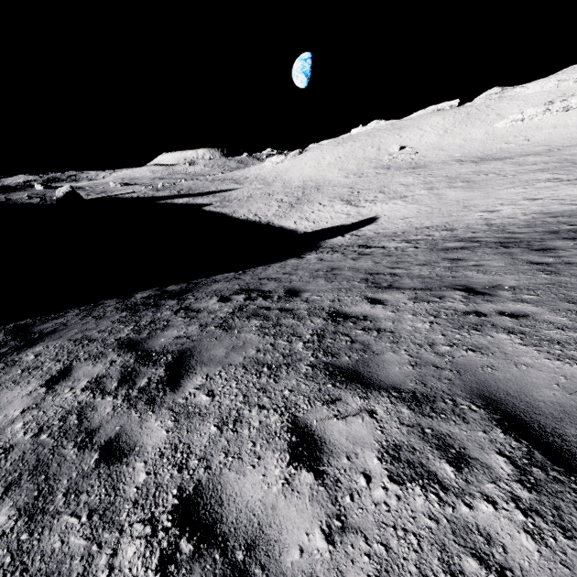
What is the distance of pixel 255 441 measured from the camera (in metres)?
2.87

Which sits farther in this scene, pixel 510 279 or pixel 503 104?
pixel 503 104

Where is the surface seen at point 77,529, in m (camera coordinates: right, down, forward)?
(-1.66, 1.90, 2.31)

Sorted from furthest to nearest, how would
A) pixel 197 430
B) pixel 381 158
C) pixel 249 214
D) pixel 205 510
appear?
pixel 381 158
pixel 249 214
pixel 197 430
pixel 205 510

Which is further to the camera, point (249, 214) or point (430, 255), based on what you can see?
point (249, 214)

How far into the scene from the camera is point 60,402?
3888 millimetres

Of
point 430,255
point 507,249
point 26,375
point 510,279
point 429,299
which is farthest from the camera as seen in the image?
point 430,255

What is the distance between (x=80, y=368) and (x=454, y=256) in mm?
10803

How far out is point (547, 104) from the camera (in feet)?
167

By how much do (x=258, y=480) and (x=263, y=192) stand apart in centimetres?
6265

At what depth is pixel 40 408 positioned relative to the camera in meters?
3.81

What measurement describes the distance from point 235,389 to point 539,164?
45.4 m

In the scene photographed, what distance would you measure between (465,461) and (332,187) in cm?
5174

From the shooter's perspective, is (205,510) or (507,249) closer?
(205,510)

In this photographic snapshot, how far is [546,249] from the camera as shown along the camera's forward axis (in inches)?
355

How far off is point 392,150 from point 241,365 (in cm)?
6873

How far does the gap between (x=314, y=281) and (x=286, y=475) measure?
23.3ft

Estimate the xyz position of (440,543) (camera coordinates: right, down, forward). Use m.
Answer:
(0.98, 1.63, 1.89)

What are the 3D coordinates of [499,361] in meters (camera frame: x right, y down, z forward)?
(2.58, 0.89, 3.60)

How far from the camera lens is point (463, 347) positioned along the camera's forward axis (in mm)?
4021

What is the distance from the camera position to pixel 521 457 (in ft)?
7.65

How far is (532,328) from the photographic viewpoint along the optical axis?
4.24 metres

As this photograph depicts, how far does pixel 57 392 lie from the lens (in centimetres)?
414
